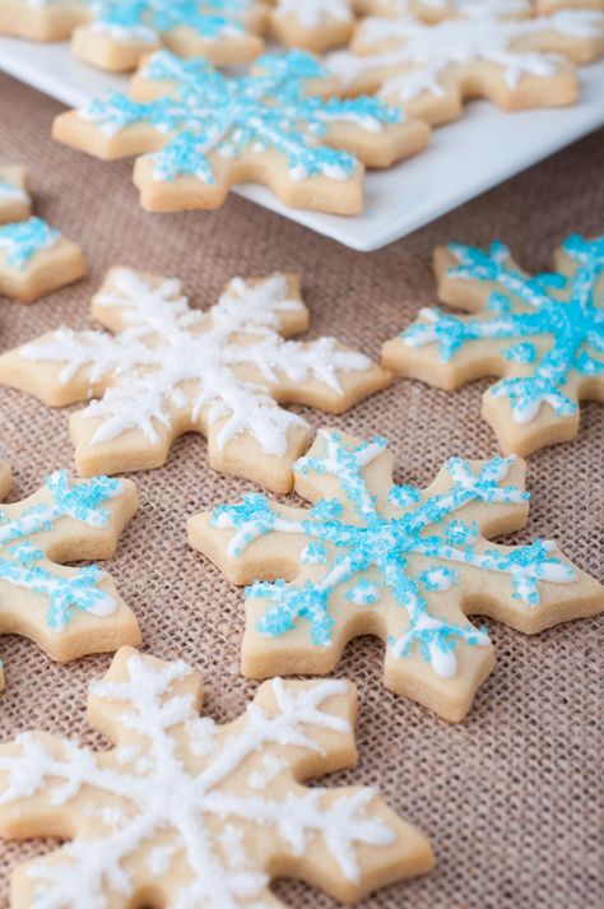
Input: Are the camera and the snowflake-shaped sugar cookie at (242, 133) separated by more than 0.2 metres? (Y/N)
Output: Y
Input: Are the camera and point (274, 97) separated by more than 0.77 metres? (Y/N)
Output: N
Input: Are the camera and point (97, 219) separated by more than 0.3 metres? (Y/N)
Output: Y
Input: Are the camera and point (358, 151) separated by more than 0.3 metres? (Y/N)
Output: Y
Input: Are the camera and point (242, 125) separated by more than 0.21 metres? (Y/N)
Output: Y
